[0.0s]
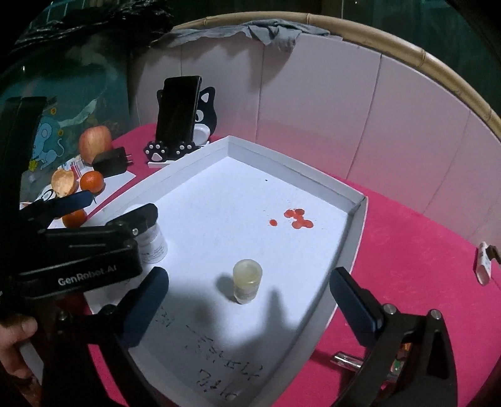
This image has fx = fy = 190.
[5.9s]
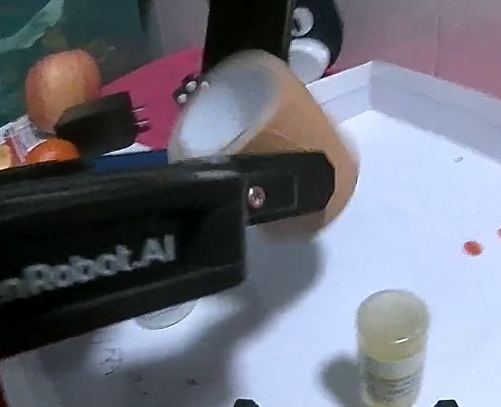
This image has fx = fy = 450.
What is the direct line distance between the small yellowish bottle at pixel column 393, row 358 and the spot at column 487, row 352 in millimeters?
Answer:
81mm
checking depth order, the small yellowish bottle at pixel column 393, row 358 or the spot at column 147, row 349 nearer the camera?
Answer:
The small yellowish bottle at pixel column 393, row 358
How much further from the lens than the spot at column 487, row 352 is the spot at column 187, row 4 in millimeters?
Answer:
376mm
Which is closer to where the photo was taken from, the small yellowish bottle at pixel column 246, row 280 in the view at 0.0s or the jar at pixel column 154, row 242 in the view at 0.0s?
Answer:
The small yellowish bottle
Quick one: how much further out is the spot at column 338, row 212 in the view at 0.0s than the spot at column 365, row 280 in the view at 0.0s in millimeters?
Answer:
76mm
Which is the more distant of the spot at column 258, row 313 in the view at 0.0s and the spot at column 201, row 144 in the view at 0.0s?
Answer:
The spot at column 201, row 144 in the view at 0.0s
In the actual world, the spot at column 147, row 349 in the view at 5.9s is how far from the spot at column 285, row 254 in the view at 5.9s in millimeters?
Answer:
84mm
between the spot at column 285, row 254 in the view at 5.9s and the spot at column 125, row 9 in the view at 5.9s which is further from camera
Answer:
The spot at column 125, row 9 in the view at 5.9s
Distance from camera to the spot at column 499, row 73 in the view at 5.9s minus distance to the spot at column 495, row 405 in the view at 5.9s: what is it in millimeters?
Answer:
173mm
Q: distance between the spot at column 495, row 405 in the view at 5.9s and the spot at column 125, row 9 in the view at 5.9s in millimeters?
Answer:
557mm
